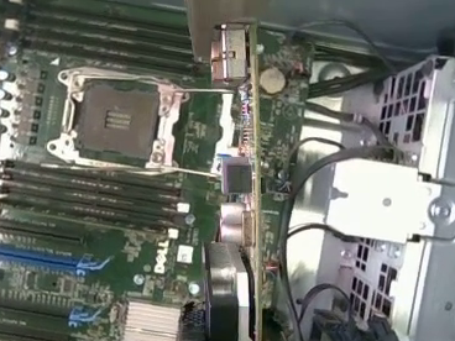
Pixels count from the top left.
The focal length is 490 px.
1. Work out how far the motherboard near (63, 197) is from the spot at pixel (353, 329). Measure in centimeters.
23.2 centimeters.
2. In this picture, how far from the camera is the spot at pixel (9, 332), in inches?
14.7 inches.
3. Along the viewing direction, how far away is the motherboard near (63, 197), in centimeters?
37.5 centimeters.
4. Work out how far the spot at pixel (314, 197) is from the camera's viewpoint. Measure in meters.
0.401 meters.
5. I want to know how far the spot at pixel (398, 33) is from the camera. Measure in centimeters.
34.9 centimeters.
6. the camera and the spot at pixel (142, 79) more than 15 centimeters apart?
Yes.
